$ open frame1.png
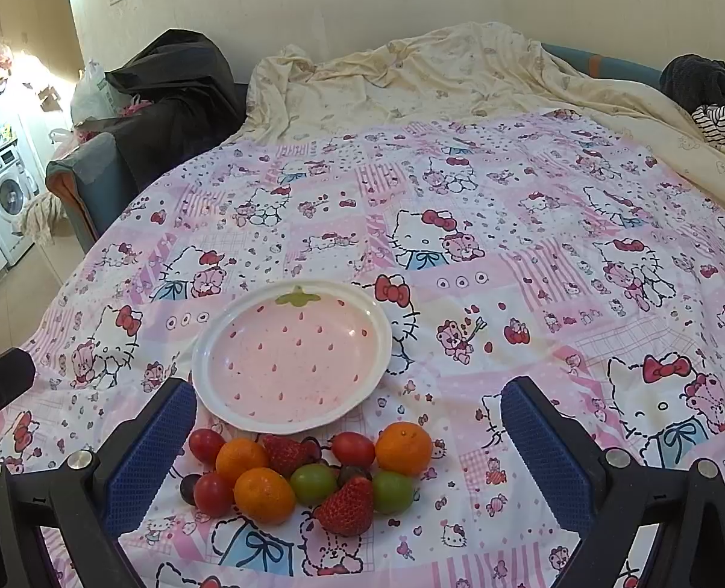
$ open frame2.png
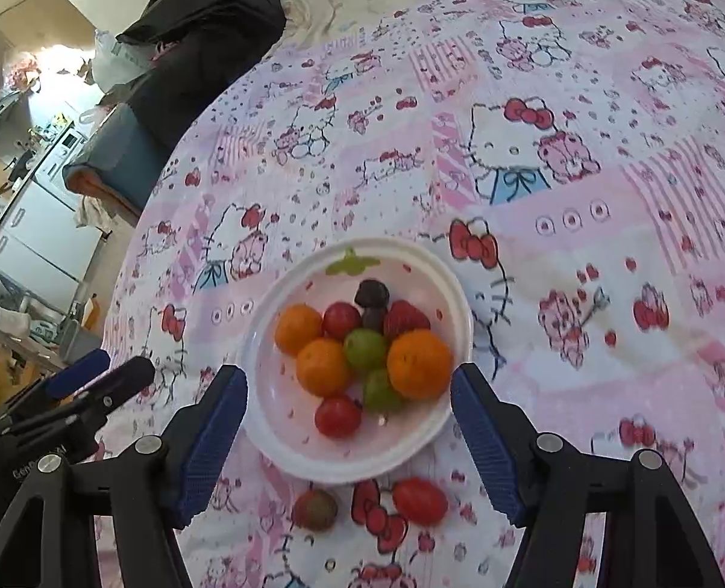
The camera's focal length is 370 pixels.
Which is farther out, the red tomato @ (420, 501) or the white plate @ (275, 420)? The white plate is farther.
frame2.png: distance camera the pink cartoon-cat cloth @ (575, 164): Roughly 25.1 cm.
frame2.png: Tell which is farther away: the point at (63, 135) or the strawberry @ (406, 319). The point at (63, 135), I'd say.
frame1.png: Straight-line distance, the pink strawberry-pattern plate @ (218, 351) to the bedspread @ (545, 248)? They're about 39.7 cm apart.
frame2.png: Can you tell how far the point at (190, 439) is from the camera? Roughly 7.7 cm from the viewpoint.
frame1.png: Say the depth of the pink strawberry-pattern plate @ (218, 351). The depth is 37.2 cm.
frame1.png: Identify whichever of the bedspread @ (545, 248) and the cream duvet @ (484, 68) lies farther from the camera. The cream duvet is further.
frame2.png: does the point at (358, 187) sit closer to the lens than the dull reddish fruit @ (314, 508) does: No.
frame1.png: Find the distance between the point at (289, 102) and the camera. Approximately 126.4 cm.
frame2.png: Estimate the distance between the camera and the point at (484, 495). Roughly 19.6 cm from the viewpoint.
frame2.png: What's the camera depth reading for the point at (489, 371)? Roughly 22.8 cm.
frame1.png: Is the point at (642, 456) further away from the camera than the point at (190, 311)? No.
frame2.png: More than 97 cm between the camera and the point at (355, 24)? No.
